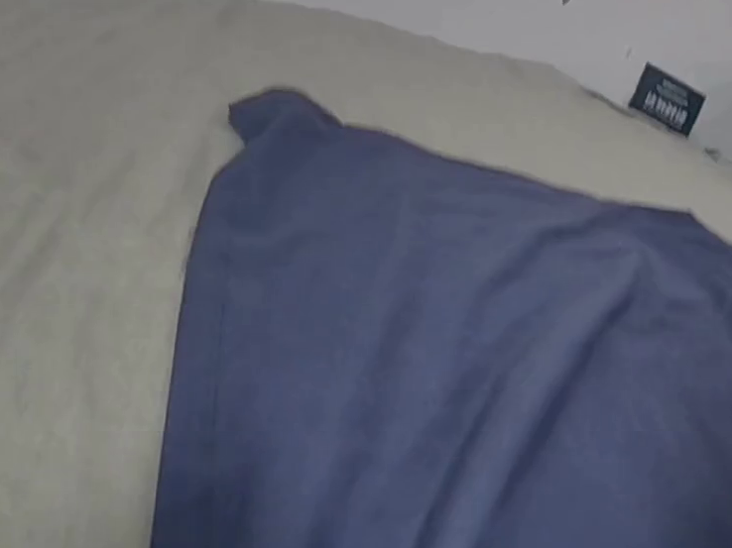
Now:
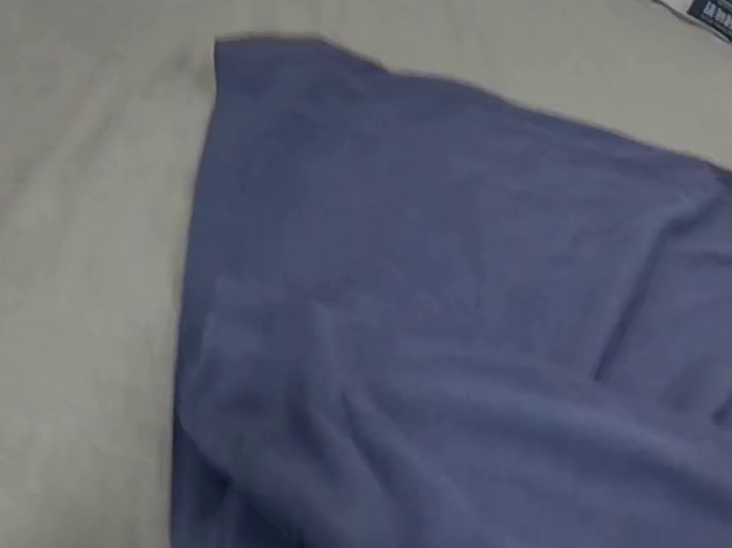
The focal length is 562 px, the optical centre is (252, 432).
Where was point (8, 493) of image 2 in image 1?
out of view
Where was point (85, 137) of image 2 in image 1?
[27, 257]
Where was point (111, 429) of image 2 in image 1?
[27, 531]
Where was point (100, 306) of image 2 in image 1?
[26, 420]
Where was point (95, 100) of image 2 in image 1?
[39, 221]
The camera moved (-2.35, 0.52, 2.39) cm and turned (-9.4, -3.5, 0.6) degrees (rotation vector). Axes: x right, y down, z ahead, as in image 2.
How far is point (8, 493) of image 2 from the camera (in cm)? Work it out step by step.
In image 1: out of view, so can't triangulate
Depth by eye ≈ 15.7 cm
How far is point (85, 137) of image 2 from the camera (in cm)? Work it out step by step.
In image 1: (27, 257)
Lens distortion: too large to triangulate
Depth by eye ≈ 22.9 cm
